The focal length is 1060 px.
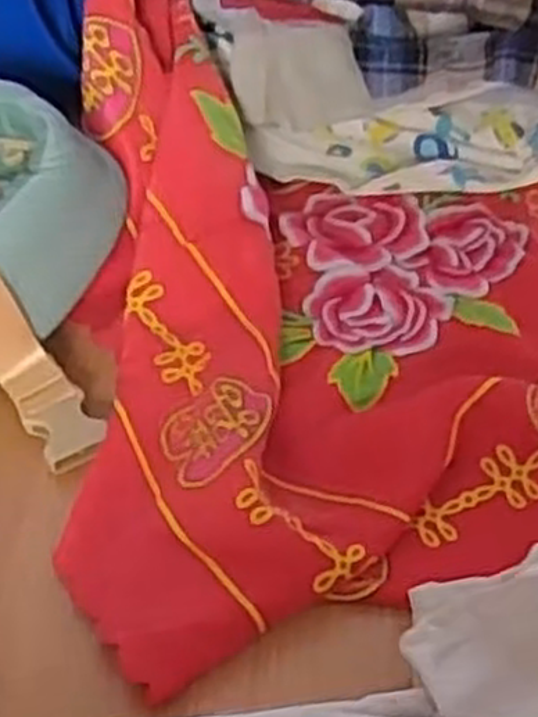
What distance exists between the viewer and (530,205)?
63.9 cm

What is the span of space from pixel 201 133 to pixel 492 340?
0.623ft

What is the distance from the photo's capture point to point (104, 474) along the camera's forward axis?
472 millimetres

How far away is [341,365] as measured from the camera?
1.781 feet

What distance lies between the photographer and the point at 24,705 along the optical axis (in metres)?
0.412

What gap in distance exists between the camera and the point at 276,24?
23.99 inches

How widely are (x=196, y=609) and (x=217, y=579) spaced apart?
0.59 inches

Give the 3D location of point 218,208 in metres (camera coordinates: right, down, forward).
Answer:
(-0.026, -0.078, 0.569)

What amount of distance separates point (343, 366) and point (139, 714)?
0.691ft

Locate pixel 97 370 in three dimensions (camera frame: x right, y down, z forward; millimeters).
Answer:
(-86, 7, 540)

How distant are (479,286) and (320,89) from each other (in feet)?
0.473

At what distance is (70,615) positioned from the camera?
0.439 meters

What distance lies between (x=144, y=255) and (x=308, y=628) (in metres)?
0.219

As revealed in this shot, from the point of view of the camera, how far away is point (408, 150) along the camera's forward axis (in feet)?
2.138

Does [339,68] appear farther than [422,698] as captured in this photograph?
Yes

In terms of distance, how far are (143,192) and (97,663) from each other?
0.256 m

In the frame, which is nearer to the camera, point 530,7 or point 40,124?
point 40,124

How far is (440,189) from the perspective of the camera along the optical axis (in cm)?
64.4

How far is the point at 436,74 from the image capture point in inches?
24.01

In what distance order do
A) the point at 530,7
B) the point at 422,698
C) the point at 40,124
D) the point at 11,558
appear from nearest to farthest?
the point at 422,698, the point at 11,558, the point at 40,124, the point at 530,7

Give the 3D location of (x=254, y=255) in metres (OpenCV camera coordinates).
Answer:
(-0.007, -0.053, 0.562)

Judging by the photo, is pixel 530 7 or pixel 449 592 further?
pixel 530 7

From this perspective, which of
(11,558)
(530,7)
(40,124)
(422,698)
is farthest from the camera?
(530,7)
